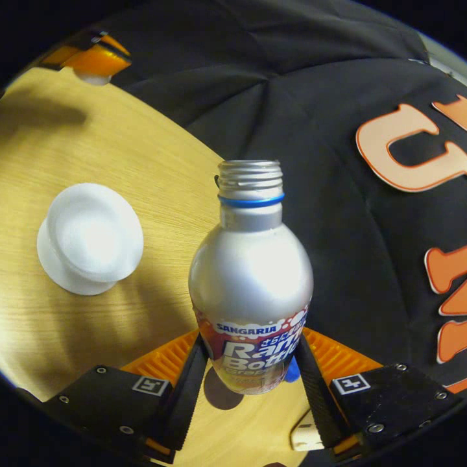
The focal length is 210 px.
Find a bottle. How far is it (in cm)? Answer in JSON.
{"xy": [250, 273], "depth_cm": 7.4}
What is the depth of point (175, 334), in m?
0.224
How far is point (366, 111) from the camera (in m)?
0.405
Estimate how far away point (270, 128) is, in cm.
54.7
